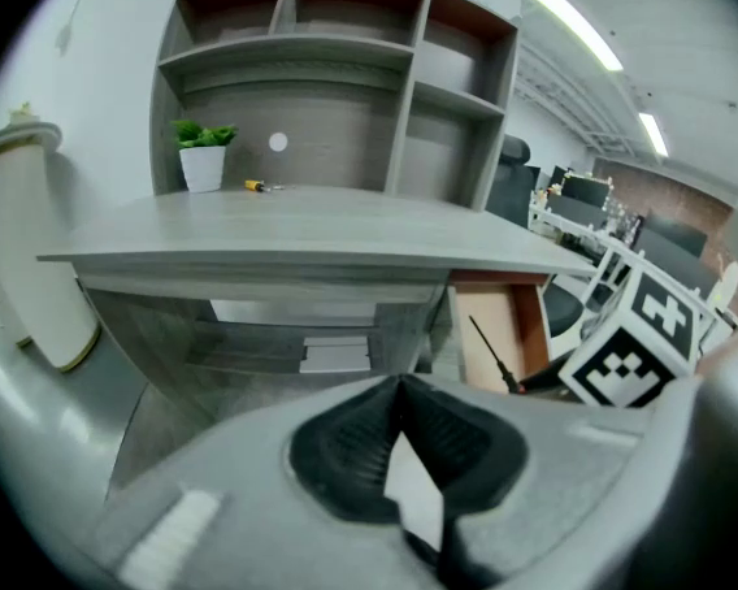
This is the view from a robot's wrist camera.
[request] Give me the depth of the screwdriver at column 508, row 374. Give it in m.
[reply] 0.194 m.
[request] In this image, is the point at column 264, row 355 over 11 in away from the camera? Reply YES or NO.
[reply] YES.
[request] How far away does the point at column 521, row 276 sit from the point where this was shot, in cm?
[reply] 24.1 cm.
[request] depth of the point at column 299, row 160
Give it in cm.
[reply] 44.0 cm.
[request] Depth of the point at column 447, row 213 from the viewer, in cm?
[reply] 33.8 cm.
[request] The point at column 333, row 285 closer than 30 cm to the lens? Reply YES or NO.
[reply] YES.
